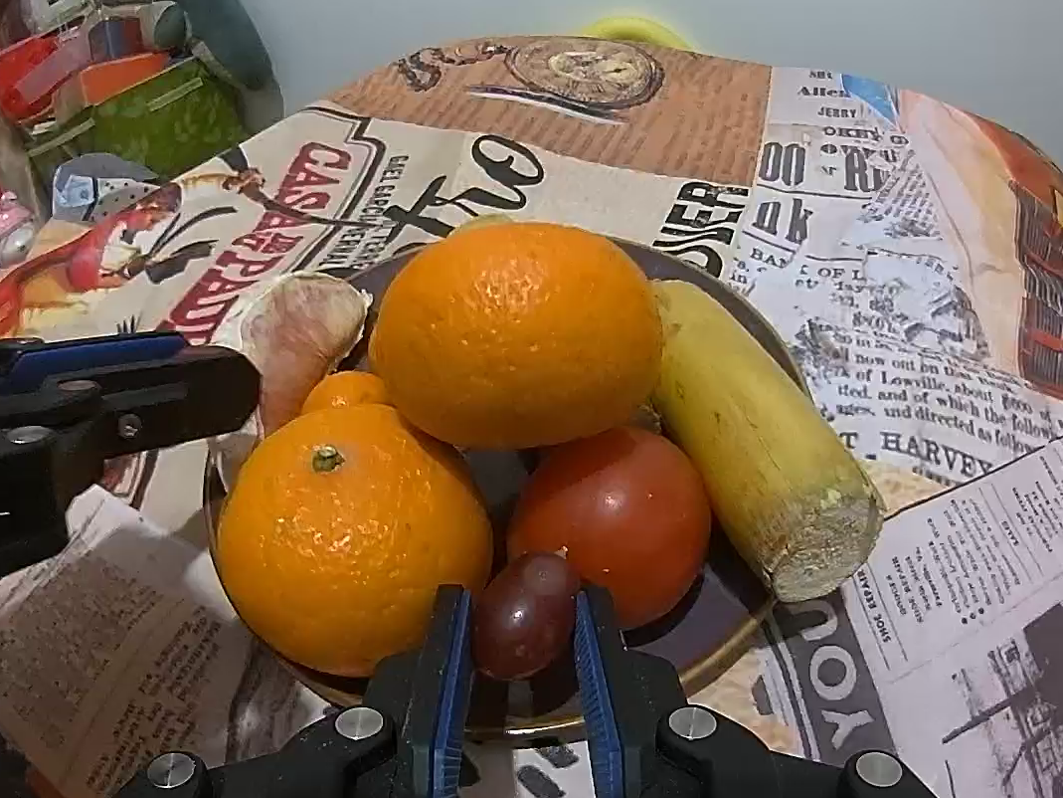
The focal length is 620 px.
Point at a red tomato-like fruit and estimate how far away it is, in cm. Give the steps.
Location: (620, 497)
Edge pixels: (537, 466), (700, 568)
Size in the image = sqrt((700 - 537)^2 + (568 - 466)^2) = 192 px
Actual size ≈ 4.4 cm
Distance = focal length * actual size / size in the image = 620 * 4.4 / 192 = 14.2 cm
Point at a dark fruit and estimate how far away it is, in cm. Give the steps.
Location: (525, 609)
Edge pixels: (514, 679), (534, 552)
Size in the image = sqrt((534 - 514)^2 + (679 - 552)^2) = 129 px
Actual size ≈ 2.6 cm
Distance = focal length * actual size / size in the image = 620 * 2.6 / 129 = 12.5 cm
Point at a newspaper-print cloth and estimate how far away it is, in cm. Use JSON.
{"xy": [1028, 618], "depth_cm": 13.9}
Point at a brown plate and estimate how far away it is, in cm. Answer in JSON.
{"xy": [702, 636], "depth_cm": 14.2}
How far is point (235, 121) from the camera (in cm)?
132.3
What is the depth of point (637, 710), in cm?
8.2
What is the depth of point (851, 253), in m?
0.277
